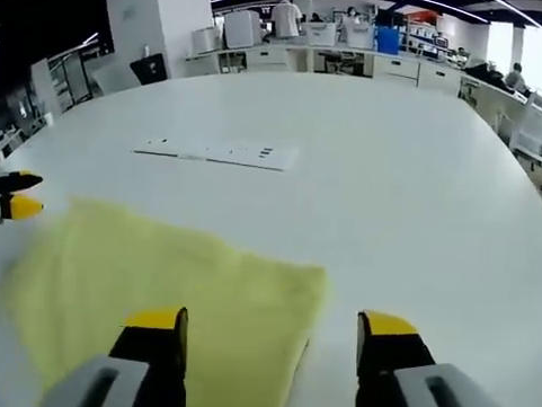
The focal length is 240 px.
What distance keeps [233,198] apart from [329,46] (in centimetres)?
199.1

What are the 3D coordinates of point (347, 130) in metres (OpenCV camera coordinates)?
(0.127, -0.121, 0.367)

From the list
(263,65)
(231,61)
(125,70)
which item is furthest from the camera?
(231,61)

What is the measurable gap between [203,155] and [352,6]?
6.529 m

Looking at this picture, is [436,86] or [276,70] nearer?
[436,86]

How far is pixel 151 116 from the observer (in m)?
0.528

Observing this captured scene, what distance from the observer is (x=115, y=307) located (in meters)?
0.155

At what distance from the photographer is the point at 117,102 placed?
2.666 ft

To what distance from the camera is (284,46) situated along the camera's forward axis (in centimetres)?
176.9

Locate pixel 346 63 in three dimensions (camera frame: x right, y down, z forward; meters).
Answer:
(1.378, -2.535, 3.624)

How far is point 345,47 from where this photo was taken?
1619mm

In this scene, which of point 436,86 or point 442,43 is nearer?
point 436,86

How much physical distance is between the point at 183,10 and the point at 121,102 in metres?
2.208

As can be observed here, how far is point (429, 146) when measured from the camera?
1.057 feet

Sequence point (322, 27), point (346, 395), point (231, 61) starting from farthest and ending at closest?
point (231, 61) > point (322, 27) > point (346, 395)

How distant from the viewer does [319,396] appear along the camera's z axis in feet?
0.357

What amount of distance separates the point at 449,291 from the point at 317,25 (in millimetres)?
2152

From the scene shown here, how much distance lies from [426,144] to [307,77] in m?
0.496

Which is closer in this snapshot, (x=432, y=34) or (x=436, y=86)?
(x=436, y=86)

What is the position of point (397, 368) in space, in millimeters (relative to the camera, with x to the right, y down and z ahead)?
(41, 53, 55)

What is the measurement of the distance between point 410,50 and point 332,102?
18.819 ft

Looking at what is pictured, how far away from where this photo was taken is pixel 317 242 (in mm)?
203

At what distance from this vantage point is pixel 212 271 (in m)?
0.183
